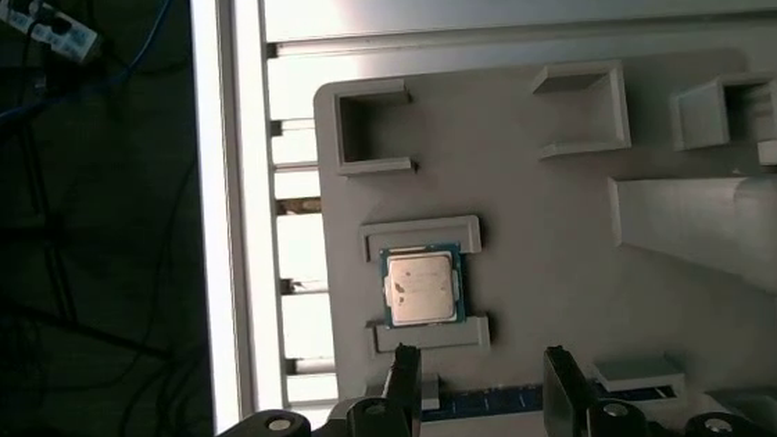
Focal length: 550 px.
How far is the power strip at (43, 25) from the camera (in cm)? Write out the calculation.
True span ≈ 7.7 cm
Opposite edges: (34, 40), (54, 8)
Apparent span = √((54 - 34)² + (40 - 8)²) = 38 px
Depth = focal length · true span / apparent span = 550 · 7.7 / 38 = 111.4 cm
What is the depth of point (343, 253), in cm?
26.8
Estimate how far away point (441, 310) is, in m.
0.255
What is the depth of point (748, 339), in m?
0.269
